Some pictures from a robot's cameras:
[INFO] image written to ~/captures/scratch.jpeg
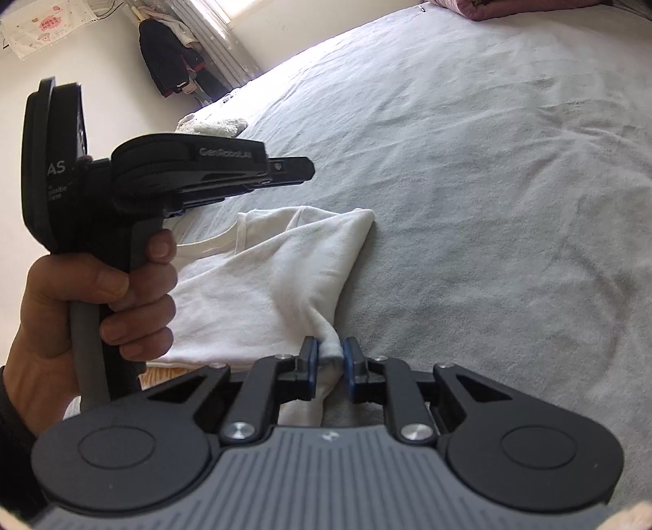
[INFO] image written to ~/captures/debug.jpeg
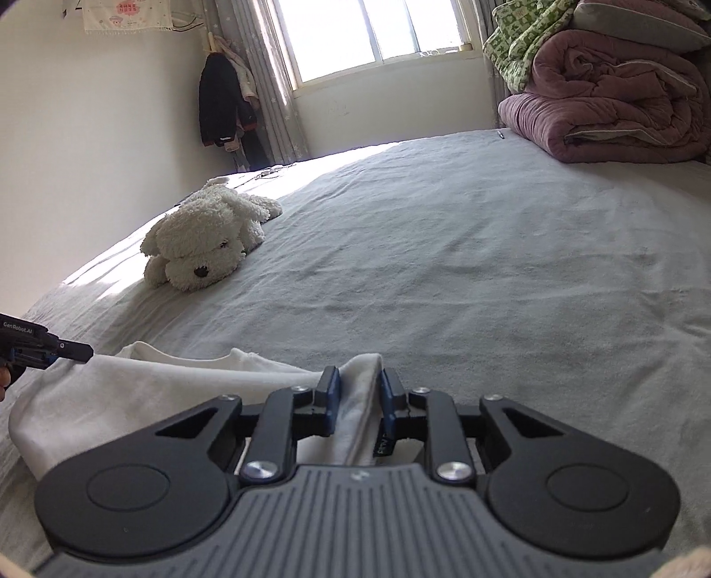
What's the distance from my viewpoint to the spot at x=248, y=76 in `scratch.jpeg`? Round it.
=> Approximately 206 centimetres.
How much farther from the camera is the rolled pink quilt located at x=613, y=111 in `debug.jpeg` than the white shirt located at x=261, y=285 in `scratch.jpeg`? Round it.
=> 22 centimetres.
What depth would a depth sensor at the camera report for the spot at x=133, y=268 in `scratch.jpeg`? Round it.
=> Approximately 14 centimetres.
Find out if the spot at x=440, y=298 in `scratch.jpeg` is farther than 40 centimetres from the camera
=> Nope.
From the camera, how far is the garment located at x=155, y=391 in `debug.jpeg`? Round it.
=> Approximately 15 centimetres.
